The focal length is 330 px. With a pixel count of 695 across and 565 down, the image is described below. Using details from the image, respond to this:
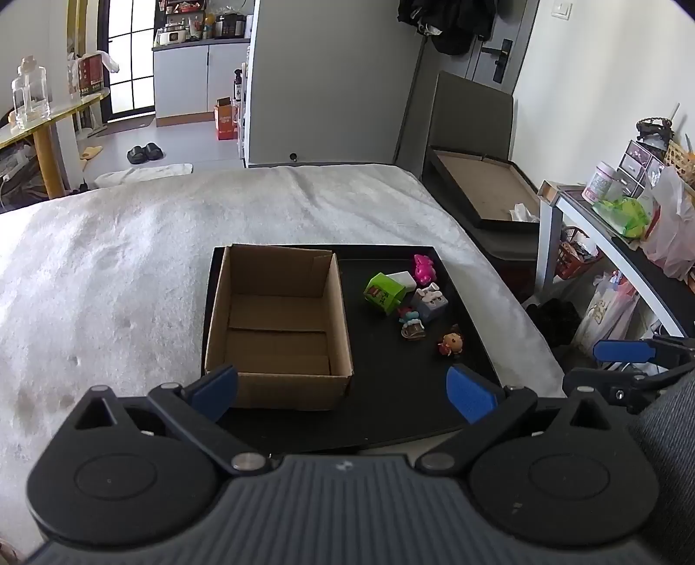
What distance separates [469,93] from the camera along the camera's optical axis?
842mm

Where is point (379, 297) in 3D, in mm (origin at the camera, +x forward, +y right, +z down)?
(458, 54, 13)

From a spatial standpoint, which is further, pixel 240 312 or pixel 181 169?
pixel 181 169

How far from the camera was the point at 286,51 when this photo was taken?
1198 millimetres

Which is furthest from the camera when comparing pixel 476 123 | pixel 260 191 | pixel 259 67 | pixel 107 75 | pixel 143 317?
pixel 107 75

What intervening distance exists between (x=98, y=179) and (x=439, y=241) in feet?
6.298

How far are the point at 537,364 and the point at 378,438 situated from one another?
0.297 meters

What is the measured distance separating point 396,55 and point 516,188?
39.98 inches

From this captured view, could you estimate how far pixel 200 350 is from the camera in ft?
1.246

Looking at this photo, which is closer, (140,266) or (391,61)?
(140,266)

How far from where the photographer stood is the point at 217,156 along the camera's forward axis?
1.771 metres

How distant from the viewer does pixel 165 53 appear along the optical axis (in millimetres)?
1686

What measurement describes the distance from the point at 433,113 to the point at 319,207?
0.504 meters

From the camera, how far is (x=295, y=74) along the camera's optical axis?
1.299 metres

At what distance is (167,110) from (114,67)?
167.9 cm

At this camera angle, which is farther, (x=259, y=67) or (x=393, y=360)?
(x=259, y=67)

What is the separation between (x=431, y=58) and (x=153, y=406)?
1.772m

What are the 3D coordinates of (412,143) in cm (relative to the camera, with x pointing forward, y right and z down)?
(164.8, 39.6, -80.8)

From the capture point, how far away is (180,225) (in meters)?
0.575

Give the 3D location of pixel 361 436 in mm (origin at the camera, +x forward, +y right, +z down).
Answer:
(340, 23, 169)

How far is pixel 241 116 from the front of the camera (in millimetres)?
1605

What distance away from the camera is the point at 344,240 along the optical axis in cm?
60.5

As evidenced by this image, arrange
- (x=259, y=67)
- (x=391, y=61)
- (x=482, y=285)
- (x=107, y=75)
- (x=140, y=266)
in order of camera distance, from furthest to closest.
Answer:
(x=107, y=75) > (x=391, y=61) > (x=259, y=67) > (x=482, y=285) > (x=140, y=266)
